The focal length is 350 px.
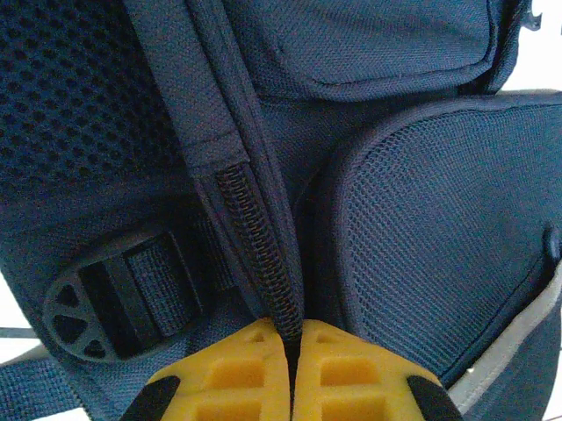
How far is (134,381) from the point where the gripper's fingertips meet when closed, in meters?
0.054

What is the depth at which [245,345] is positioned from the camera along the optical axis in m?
0.076

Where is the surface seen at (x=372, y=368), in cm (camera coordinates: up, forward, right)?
(-3.0, 6.7, 1.8)

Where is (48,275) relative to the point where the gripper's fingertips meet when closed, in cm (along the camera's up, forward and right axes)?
(1.7, 0.0, -6.4)

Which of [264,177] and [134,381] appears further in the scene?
[134,381]

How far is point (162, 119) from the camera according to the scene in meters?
0.102

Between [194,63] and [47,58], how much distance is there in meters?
0.042

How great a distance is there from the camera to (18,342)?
0.423 ft

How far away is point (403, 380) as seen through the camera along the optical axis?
0.062m

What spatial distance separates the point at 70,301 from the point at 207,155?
0.055 metres

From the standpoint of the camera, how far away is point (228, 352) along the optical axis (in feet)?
0.238

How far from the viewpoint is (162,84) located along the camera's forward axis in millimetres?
80

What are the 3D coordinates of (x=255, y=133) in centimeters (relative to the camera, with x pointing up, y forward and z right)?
(2.0, 8.6, -0.6)

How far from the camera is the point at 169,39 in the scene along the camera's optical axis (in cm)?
7.8

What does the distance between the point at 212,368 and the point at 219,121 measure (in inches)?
2.13

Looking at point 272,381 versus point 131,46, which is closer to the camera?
point 272,381

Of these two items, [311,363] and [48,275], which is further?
[48,275]

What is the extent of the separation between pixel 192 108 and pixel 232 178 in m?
0.019

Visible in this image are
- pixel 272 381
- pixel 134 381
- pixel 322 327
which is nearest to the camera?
pixel 272 381

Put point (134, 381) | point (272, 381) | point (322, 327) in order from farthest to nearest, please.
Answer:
point (134, 381)
point (322, 327)
point (272, 381)

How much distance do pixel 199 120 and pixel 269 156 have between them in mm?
19

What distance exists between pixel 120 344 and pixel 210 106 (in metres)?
0.071

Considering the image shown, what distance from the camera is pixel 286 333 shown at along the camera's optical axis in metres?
0.081

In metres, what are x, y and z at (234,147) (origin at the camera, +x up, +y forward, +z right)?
(0.016, 0.083, -0.011)

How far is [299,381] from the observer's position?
6.2cm
